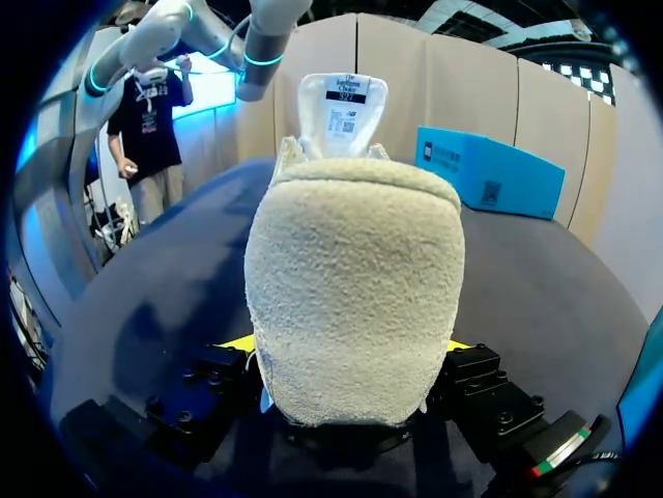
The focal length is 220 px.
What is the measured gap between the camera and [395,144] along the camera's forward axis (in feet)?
5.075

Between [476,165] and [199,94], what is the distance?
7.276 ft

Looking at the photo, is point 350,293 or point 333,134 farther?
point 333,134

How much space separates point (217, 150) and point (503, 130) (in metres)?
2.584

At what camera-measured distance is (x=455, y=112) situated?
1.350m

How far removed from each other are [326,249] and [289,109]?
1.962 meters

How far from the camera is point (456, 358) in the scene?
2.78 inches

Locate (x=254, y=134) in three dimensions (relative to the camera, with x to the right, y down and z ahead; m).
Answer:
(-0.832, -1.094, 1.634)

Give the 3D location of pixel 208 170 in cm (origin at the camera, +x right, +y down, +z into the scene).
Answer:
(-133.7, -82.2, 170.2)

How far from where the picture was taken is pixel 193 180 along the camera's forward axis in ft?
5.667

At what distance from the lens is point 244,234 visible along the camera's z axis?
10.29 inches

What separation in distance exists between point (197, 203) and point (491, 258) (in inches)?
20.94

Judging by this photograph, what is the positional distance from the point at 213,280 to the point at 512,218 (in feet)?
1.641

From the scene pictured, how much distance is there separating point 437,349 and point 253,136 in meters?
2.118

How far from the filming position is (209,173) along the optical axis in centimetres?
172.4

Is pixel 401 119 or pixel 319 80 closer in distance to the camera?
pixel 319 80

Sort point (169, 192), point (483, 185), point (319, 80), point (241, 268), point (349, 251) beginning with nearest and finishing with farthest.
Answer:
point (349, 251)
point (319, 80)
point (241, 268)
point (483, 185)
point (169, 192)

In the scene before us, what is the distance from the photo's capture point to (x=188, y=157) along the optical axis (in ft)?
5.112

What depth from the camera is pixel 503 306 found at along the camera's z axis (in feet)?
0.529

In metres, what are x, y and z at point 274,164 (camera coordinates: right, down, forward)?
(-0.245, -0.308, 0.669)

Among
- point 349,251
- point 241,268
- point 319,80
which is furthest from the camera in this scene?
point 241,268

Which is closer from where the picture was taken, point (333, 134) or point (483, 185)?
point (333, 134)

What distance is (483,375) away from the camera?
2.50 inches
